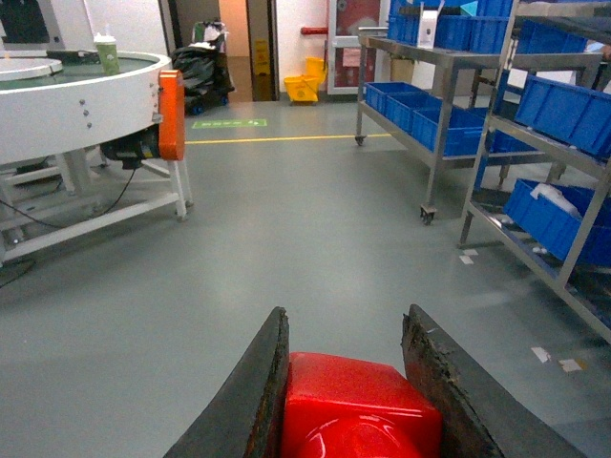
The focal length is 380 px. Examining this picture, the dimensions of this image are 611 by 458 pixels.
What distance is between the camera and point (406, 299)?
5.480 feet

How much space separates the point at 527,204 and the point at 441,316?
0.617 m

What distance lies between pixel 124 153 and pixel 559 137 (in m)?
1.891

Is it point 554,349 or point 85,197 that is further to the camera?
point 85,197

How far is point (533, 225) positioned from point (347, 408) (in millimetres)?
1800

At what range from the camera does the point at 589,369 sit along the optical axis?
1.357m

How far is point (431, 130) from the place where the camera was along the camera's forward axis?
2130 mm

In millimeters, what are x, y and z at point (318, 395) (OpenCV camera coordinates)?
(2, 32, 78)

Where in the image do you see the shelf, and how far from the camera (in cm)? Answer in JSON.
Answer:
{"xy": [535, 143], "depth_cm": 140.0}

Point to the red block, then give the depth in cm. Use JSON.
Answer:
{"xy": [358, 406], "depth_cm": 7.7}

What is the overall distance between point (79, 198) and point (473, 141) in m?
2.193

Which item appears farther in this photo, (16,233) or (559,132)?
(16,233)

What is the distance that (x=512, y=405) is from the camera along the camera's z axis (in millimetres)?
67

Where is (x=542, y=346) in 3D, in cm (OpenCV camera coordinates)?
(88.0, 41.1, 144.1)

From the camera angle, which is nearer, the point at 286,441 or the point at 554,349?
the point at 286,441

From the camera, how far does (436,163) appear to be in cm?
203.5

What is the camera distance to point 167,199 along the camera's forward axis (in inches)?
85.10

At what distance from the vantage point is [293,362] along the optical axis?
0.126 meters

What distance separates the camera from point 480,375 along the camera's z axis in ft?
0.239
